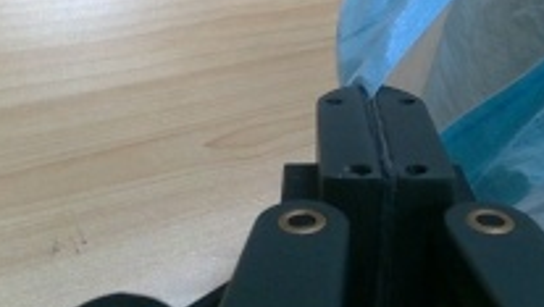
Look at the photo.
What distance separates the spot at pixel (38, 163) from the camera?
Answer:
about 0.258 meters
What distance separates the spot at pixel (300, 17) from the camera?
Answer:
about 0.367 meters
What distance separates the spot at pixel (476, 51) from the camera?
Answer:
about 0.148 meters
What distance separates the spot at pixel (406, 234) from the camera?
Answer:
about 0.087 meters
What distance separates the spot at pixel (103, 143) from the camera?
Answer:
about 0.273 meters
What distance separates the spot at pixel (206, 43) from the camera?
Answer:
about 0.330 meters
